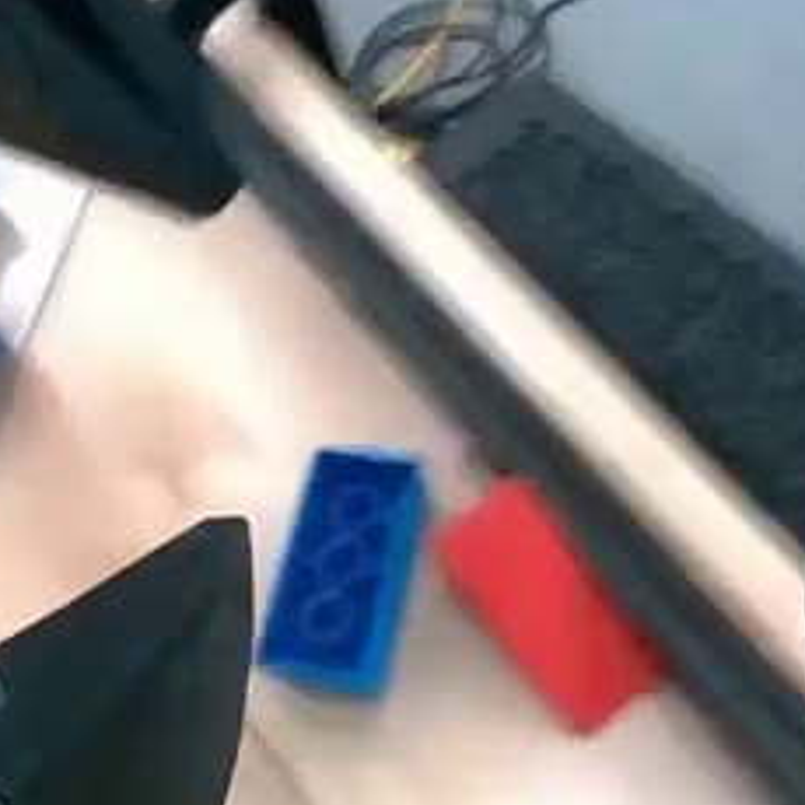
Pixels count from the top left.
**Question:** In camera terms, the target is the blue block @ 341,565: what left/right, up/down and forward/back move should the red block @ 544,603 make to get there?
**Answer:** 5.4 cm left, 0.8 cm up, 1.3 cm forward

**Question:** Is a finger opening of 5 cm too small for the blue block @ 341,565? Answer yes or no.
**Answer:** no

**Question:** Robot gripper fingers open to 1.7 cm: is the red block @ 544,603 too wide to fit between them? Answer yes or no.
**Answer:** yes

